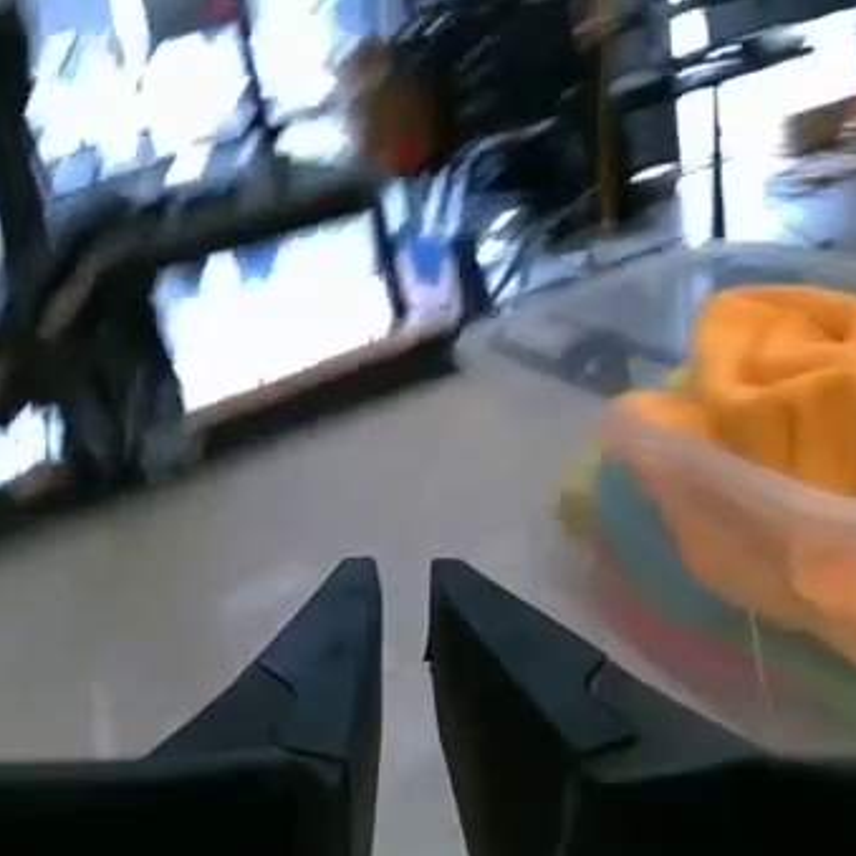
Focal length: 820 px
In the left-right direction, the orange towel located at <809, 395> is displaced from the claw by 173 mm right.
The orange towel located at <809, 395> lies at roughly 313 mm from the camera.
